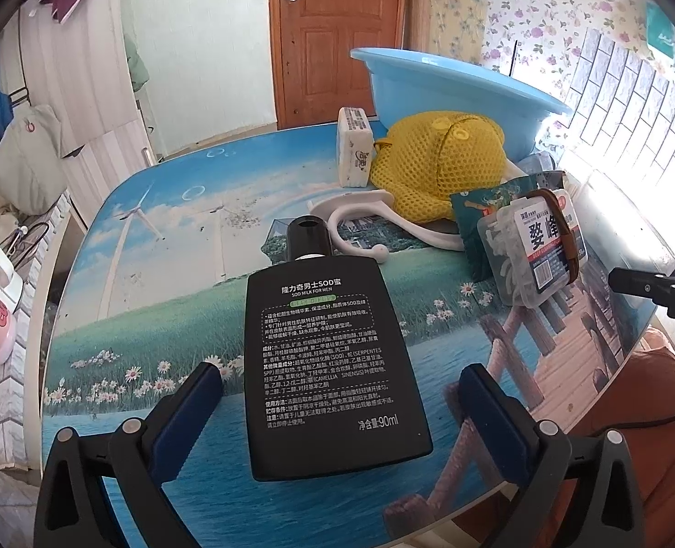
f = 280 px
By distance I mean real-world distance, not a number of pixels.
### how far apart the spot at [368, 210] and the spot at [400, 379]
roughly 11.6 cm

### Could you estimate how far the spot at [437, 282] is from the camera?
roughly 14.6 cm

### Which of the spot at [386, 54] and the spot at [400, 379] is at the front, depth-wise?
the spot at [400, 379]

